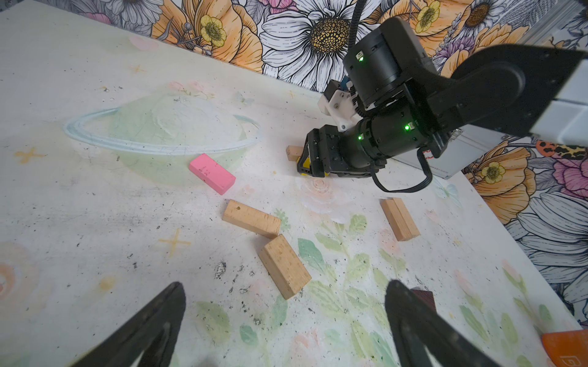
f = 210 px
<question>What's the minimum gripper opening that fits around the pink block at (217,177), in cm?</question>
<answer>Approximately 3.0 cm</answer>
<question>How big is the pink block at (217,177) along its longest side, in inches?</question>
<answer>Approximately 2.5 in</answer>
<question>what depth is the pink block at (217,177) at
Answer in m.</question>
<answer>Approximately 0.289 m</answer>
